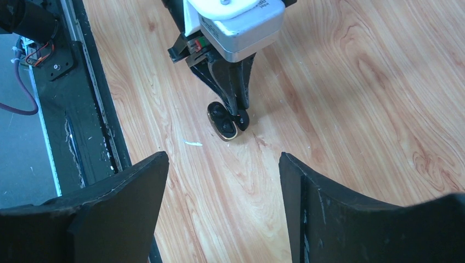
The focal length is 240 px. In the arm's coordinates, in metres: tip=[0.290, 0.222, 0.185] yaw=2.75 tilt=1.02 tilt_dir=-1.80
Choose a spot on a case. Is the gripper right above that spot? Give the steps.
Case: pixel (223, 123)
Where the gripper would land: (261, 158)
Offset right in the image ≈ -0.041 m
Offset up in the image ≈ 0.045 m
Image right, in the arm's axes = (cos(yaw), sin(yaw)) = (cos(2.75), sin(2.75)) = (-0.924, 0.382)
Image up, in the arm's axes = (-sin(yaw), cos(yaw)) = (-0.382, -0.924)
Move = offset right × image right + offset up × image up = -0.041 × (-0.924, 0.382) + 0.045 × (-0.382, -0.924) = (0.021, -0.057) m
New position = tip + move = (0.290, 0.222) + (0.021, -0.057) = (0.311, 0.165) m
Distance to move = √(0.021² + (-0.057)²) = 0.061 m
Lined up (within 0.02 m)? 0.061 ≥ 0.02, so no
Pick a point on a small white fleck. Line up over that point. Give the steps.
Small white fleck: pixel (193, 143)
Where the gripper would land: (261, 158)
Offset right in the image ≈ -0.099 m
Offset up in the image ≈ 0.023 m
Image right, in the arm's axes = (cos(yaw), sin(yaw)) = (cos(2.75), sin(2.75)) = (-0.924, 0.382)
Image up, in the arm's axes = (-sin(yaw), cos(yaw)) = (-0.382, -0.924)
Move = offset right × image right + offset up × image up = -0.099 × (-0.924, 0.382) + 0.023 × (-0.382, -0.924) = (0.083, -0.059) m
New position = tip + move = (0.290, 0.222) + (0.083, -0.059) = (0.373, 0.163) m
Distance to move = √(0.083² + (-0.059)²) = 0.102 m
Lined up already (within 0.02 m)? 0.102 ≥ 0.02, so no
